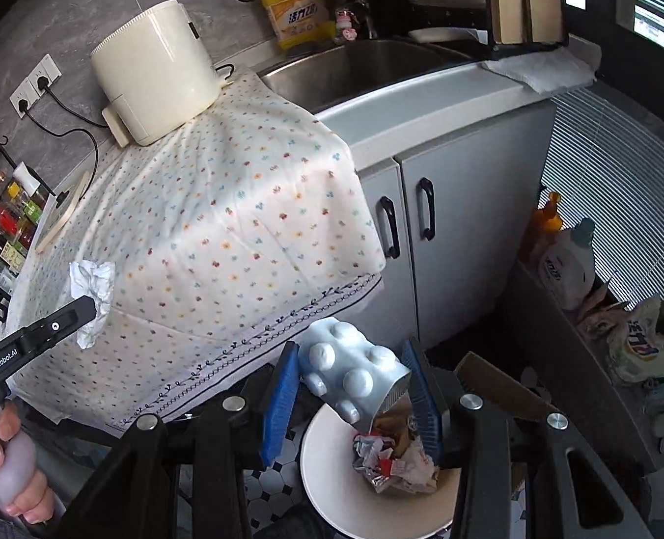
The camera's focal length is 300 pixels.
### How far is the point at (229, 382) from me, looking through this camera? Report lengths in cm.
50.6 cm

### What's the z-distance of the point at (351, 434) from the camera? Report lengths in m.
0.480 m

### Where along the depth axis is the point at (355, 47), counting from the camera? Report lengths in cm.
53.5 cm

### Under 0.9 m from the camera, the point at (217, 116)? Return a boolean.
true

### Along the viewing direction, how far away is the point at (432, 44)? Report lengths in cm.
41.8 cm

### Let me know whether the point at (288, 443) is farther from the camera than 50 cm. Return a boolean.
true

